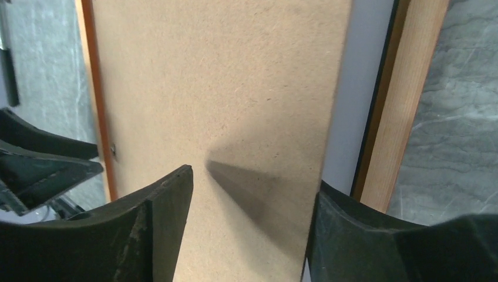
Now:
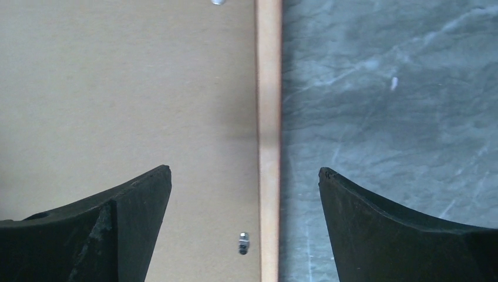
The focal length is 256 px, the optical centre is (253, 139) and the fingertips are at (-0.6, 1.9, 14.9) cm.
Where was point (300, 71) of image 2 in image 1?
[449, 93]
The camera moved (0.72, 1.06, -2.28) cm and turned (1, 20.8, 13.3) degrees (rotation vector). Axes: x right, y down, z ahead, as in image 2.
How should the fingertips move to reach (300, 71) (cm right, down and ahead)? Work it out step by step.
In image 1: (449, 93)
Lens distortion: small
Without the rotation = (449, 93) rotated by (-1, -20.8, -13.3) degrees = (318, 78)
Disparity in x = 318 - 300 = 18 px
Pixels from centre = 318 - 253 = 65 px
Depth = (focal length * move right - pixels from centre * move ahead) / disparity = (256 * 0.72 - 65 * (-2.28)) / 18 = (184.32 - (-148.2)) / 18 = 332.52 / 18 = 18.5 cm
Right of the camera = (x - centre x) * depth / focal length = (300 - 253) * 18.5 / 256 = 3.4 cm
Down from the camera = (y - centre y) * depth / focal length = (71 - 139) * 18.5 / 256 = -4.9 cm
Offset = (right, down, depth) - fingertips = (3.4, -4.9, 18.5) - (-0.6, 1.9, 14.9) = (4.0, -6.8, 3.6) cm
If I closed now, would that point be between the fingertips? no
